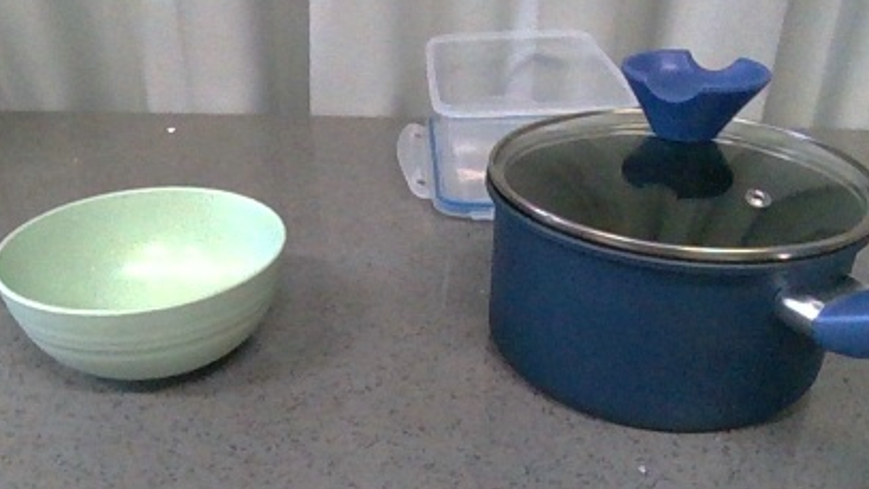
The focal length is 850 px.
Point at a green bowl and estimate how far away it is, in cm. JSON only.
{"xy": [131, 285], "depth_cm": 44.3}
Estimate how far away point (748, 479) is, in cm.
33.1
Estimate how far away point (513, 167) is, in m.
0.37
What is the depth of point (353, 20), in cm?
69.9
